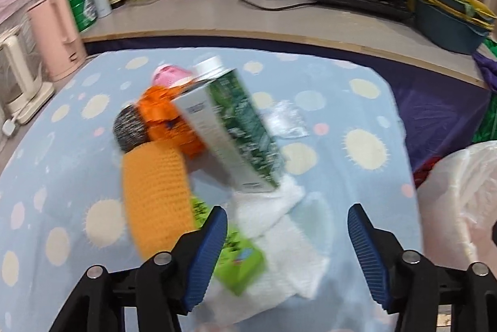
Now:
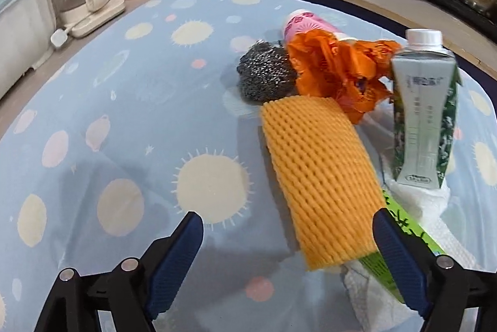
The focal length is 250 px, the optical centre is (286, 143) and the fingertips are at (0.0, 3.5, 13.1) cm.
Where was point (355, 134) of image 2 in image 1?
[178, 163]
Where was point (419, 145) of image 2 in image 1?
[229, 158]
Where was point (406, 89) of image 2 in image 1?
[191, 119]
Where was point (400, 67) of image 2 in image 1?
[179, 104]
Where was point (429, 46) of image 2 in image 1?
[207, 74]
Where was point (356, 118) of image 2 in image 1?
[195, 147]
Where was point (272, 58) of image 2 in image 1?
[129, 118]
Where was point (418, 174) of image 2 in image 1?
[249, 181]
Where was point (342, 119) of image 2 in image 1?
[170, 154]
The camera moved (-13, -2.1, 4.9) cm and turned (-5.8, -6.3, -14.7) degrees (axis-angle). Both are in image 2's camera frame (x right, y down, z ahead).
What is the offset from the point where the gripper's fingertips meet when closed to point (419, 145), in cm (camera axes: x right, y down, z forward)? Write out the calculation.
In image 1: (229, 158)
Lens distortion: too large to triangulate
Estimated depth ~ 17.5 cm
Right of the camera ~ 10.4 cm
Down from the camera ~ 0.2 cm
From the fingertips = (right, down, depth) - fingertips = (10.4, 0.2, 17.5) - (0.0, 3.5, 13.1) = (10.4, -3.3, 4.4) cm
Would the fingertips close on that exact spot? no
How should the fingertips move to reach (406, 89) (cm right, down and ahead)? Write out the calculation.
In image 1: (191, 119)
Lens distortion: too large to triangulate
Estimated depth ~ 15.3 cm
Right of the camera ~ 8.2 cm
Down from the camera ~ -3.6 cm
From the fingertips = (right, down, depth) - fingertips = (8.2, -3.6, 15.3) - (0.0, 3.5, 13.1) = (8.2, -7.1, 2.2) cm
Would the fingertips close on that exact spot? no
